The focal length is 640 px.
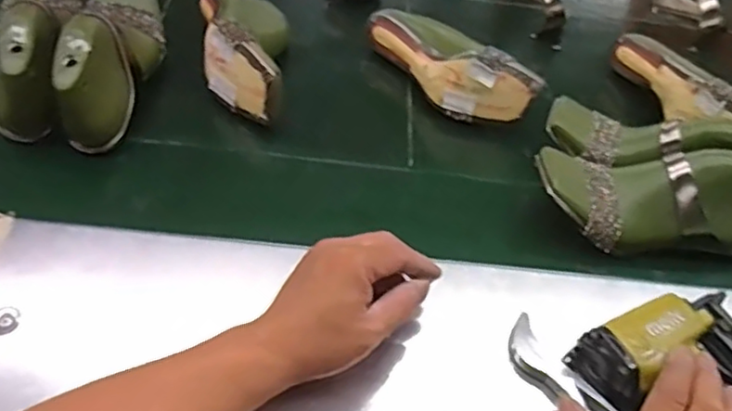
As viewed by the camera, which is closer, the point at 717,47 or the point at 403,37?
the point at 403,37

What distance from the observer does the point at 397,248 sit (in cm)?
45.5

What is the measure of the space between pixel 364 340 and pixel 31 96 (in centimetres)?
39.8

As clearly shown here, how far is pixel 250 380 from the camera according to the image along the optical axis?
404mm

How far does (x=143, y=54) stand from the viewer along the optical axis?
669 mm

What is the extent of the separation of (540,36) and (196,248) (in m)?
0.56

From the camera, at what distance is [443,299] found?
52.0 centimetres

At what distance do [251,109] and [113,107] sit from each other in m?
0.13

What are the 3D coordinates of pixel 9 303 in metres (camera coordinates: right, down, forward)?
(-0.261, 0.072, 0.479)

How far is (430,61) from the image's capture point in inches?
28.26

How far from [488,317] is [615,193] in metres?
0.19

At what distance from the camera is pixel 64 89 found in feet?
1.87

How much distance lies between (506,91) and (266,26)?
281 mm

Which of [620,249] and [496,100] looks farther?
[496,100]

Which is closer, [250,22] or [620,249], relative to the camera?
[620,249]

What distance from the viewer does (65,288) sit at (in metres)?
0.49

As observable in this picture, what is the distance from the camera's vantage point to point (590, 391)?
0.47 m

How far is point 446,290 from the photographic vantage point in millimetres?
522

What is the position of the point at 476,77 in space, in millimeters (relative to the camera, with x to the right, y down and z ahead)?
(117, -135, 679)

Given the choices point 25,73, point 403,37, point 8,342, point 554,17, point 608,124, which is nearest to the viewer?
point 8,342

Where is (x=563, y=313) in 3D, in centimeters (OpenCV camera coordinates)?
(16.3, 8.8, 52.6)

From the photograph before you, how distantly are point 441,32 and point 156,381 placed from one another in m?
0.50

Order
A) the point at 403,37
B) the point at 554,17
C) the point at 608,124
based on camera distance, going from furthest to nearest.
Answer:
the point at 554,17 > the point at 403,37 > the point at 608,124
